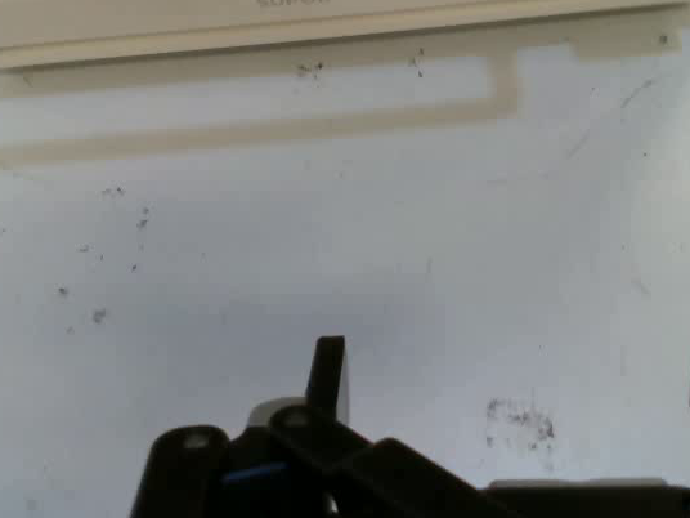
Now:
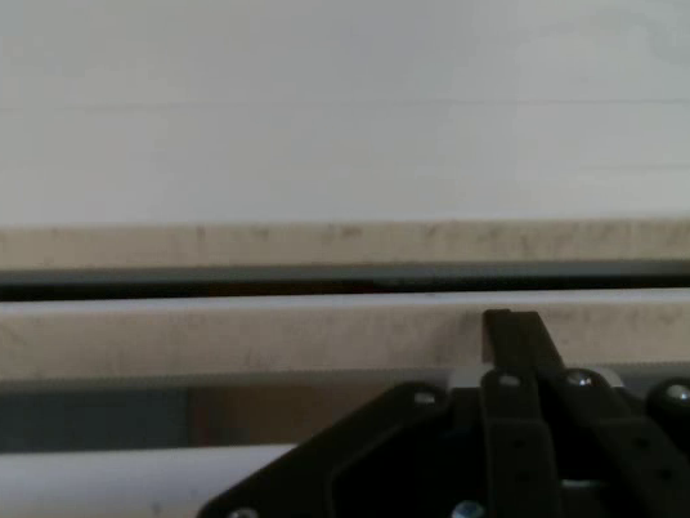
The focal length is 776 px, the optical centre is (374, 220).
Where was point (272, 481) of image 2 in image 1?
on the gripper
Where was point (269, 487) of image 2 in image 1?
on the gripper
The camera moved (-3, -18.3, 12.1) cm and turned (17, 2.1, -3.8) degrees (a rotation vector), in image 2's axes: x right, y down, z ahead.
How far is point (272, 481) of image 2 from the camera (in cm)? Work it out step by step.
Match in image 1: it moves with the camera, so can't triangulate
Estimated depth: about 10.8 cm
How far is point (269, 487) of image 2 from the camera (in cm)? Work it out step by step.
Match in image 1: it moves with the camera, so can't triangulate
Estimated depth: about 10.7 cm
